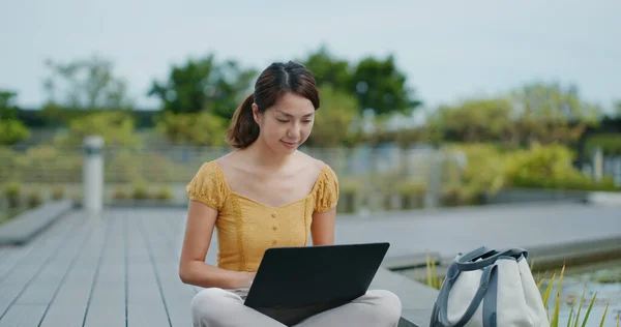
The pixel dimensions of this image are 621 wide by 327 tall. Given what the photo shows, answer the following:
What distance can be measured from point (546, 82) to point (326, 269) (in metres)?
27.6

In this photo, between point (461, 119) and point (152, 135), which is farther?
point (461, 119)

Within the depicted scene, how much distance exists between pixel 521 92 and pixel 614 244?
2242 cm

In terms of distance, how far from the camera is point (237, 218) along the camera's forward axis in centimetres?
189

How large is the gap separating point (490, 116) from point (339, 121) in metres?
7.37

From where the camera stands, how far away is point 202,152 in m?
12.5

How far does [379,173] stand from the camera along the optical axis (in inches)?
572

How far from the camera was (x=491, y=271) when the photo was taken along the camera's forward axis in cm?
166

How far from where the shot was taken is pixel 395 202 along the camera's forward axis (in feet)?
47.4

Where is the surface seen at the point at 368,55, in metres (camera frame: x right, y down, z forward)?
(3.03, -5.60, 35.81)

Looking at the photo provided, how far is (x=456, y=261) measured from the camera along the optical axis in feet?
5.79

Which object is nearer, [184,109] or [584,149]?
[584,149]

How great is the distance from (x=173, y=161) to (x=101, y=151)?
1.44m

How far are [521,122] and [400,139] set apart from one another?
4.09 metres

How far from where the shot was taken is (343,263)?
165cm

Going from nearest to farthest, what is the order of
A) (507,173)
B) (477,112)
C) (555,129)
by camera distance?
(507,173), (555,129), (477,112)

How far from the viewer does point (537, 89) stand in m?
26.5

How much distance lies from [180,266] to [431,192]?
43.8ft

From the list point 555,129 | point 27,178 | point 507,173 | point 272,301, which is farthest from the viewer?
point 555,129

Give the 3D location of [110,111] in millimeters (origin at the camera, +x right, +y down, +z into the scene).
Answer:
(-7921, -2067, 27375)

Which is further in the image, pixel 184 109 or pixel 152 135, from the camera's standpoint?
pixel 184 109

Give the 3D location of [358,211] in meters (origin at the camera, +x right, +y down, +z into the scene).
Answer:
(0.93, 0.93, 13.41)

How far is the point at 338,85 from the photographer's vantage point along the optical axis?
35.3 metres
